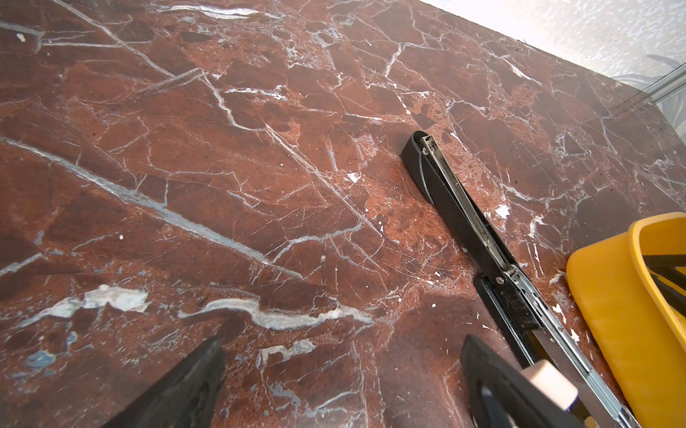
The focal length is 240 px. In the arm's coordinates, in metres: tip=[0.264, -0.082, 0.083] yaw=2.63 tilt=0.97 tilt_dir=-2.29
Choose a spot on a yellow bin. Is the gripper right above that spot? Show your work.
Yellow bin: pixel (613, 291)
Spot straight below the gripper: (306, 349)
Gap right in the picture ≈ 0.264 m
Gap up in the picture ≈ 0.039 m
Picture right, in the arm's axes = (cos(yaw), sin(yaw)) = (cos(2.63), sin(2.63)) = (-0.872, 0.490)
Picture up, in the arm's axes = (-sin(yaw), cos(yaw)) = (-0.490, -0.872)
Move = gap right × picture right + gap up × picture up = 0.264 × (-0.872, 0.490) + 0.039 × (-0.490, -0.872) = (-0.249, 0.095) m
Goal = tip + move = (0.264, -0.082) + (-0.249, 0.095) = (0.015, 0.013) m
Distance to move = √((-0.249)² + 0.095²) = 0.267 m
Lined up (within 0.02 m)? 0.267 ≥ 0.02, so no
